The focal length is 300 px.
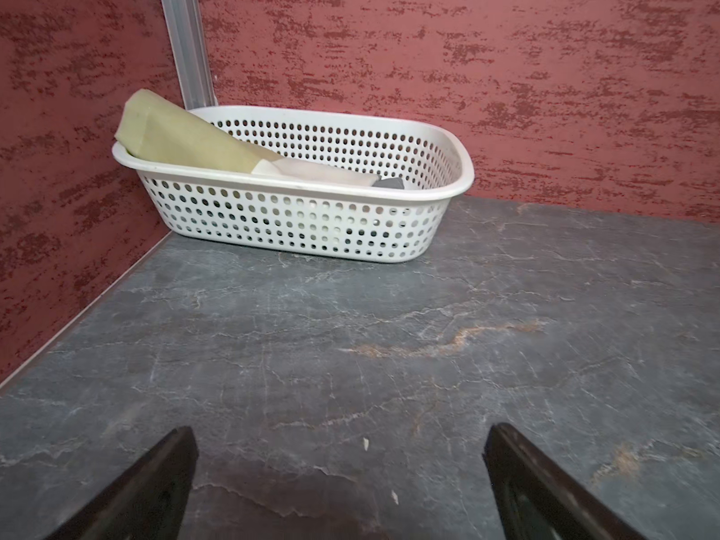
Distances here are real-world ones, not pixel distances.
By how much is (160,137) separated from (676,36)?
561mm

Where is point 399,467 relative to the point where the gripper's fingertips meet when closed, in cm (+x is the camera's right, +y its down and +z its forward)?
(2.8, 5.6, 8.0)

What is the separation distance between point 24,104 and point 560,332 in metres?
0.48

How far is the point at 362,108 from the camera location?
16.99 inches

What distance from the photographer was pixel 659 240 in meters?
0.41

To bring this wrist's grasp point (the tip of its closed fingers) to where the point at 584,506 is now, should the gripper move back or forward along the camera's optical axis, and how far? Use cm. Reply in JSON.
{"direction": "back", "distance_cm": 3.0}

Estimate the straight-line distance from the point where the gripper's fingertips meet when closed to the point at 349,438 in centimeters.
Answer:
10.0

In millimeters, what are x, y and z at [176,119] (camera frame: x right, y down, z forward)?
(-174, -133, 274)

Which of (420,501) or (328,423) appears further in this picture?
(328,423)

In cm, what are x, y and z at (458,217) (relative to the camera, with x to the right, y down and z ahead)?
(13.0, -6.6, 41.3)

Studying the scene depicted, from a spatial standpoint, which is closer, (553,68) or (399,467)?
(399,467)

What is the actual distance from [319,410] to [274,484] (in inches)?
1.80

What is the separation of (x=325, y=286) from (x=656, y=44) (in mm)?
456

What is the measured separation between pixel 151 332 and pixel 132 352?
0.02 metres

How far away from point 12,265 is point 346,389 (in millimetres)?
287

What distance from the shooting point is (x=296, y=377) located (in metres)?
0.21

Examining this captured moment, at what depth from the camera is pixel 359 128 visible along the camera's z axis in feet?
1.43

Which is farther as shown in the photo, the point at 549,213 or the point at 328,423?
the point at 549,213

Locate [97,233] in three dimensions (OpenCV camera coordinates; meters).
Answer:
(-0.280, -0.037, 0.304)

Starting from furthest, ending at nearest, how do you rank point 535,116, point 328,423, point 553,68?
point 535,116, point 553,68, point 328,423

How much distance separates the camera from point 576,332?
0.27m

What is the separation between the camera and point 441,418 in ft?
0.66

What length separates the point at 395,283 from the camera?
298 mm

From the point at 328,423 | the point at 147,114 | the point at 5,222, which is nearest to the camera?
the point at 328,423

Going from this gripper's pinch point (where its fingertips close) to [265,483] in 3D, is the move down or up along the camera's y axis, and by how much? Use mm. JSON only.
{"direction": "down", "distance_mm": 59}

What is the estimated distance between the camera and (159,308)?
245mm

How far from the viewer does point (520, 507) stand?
8.4cm
